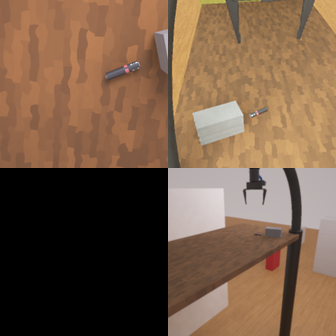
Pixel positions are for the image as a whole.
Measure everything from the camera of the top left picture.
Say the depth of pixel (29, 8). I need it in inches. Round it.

11 inches

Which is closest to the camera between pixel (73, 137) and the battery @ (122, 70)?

The battery @ (122, 70)

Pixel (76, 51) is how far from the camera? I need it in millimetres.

286 millimetres

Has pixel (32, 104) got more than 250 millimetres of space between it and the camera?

Yes

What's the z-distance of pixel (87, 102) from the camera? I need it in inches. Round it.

12 inches

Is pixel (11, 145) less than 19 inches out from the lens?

Yes

